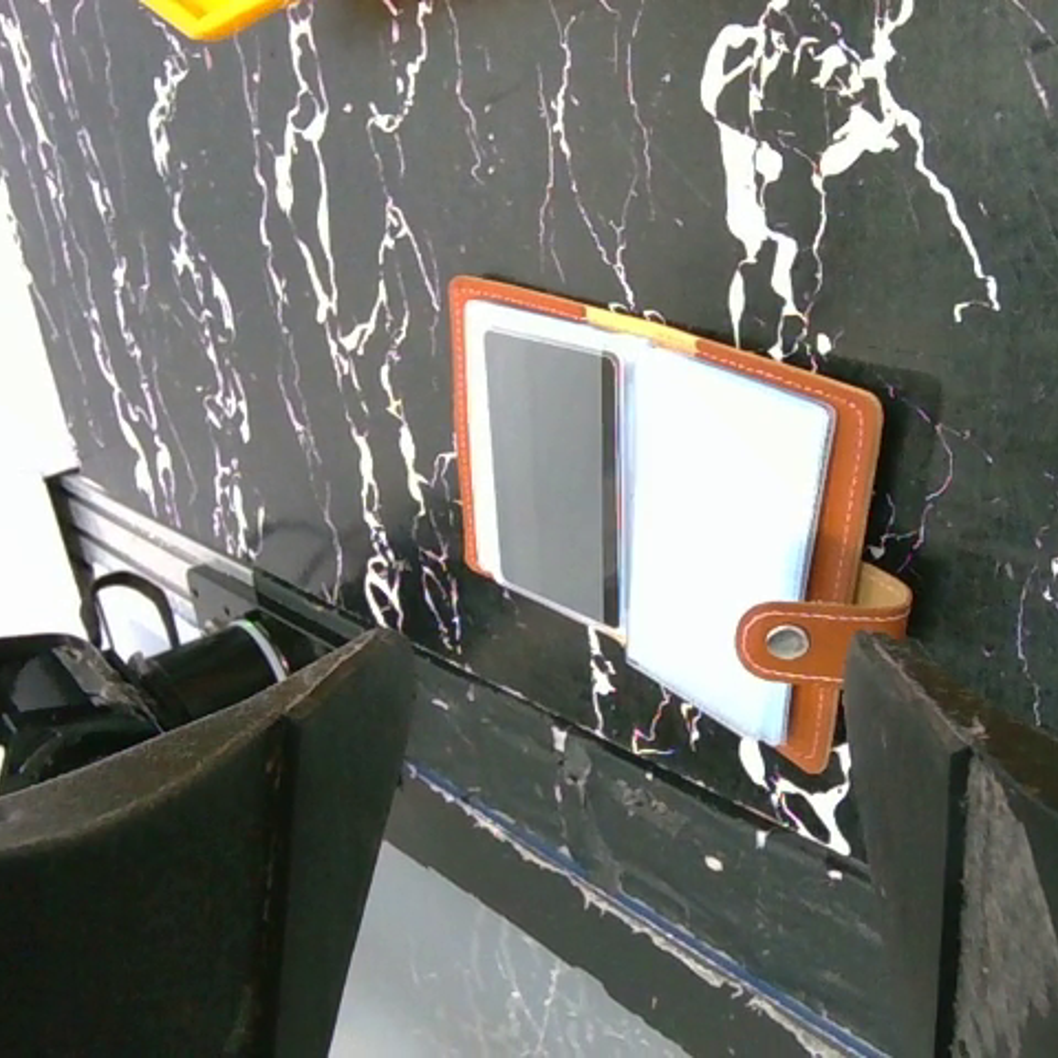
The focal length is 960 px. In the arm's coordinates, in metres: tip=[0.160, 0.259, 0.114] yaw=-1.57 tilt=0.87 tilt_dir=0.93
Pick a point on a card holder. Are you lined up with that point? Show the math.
Card holder: pixel (737, 435)
Spot straight below the gripper: (937, 491)
Offset right in the picture ≈ -0.047 m
Offset up in the picture ≈ 0.008 m
Picture right, in the arm's axes = (cos(yaw), sin(yaw)) = (cos(-1.57), sin(-1.57)) = (0.001, -1.000)
Picture up, in the arm's axes = (-sin(yaw), cos(yaw)) = (1.000, 0.001)
Move = offset right * picture right + offset up * picture up = -0.047 * (0.001, -1.000) + 0.008 * (1.000, 0.001) = (0.008, 0.047) m
Goal = tip + move = (0.160, 0.259) + (0.008, 0.047) = (0.168, 0.306) m
Length of the move = sqrt(0.008^2 + 0.047^2) = 0.048 m
Lined up (within 0.02 m)? 0.048 >= 0.02, so no
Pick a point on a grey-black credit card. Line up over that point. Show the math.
Grey-black credit card: pixel (549, 380)
Spot straight below the gripper: (937, 491)
Offset right in the picture ≈ -0.118 m
Offset up in the picture ≈ 0.010 m
Picture right, in the arm's axes = (cos(yaw), sin(yaw)) = (cos(-1.57), sin(-1.57)) = (0.001, -1.000)
Picture up, in the arm's axes = (-sin(yaw), cos(yaw)) = (1.000, 0.001)
Move = offset right * picture right + offset up * picture up = -0.118 * (0.001, -1.000) + 0.010 * (1.000, 0.001) = (0.010, 0.118) m
Goal = tip + move = (0.160, 0.259) + (0.010, 0.118) = (0.170, 0.377) m
Length of the move = sqrt(0.010^2 + 0.118^2) = 0.118 m
Lined up before moving (within 0.02 m)? 0.118 >= 0.02, so no
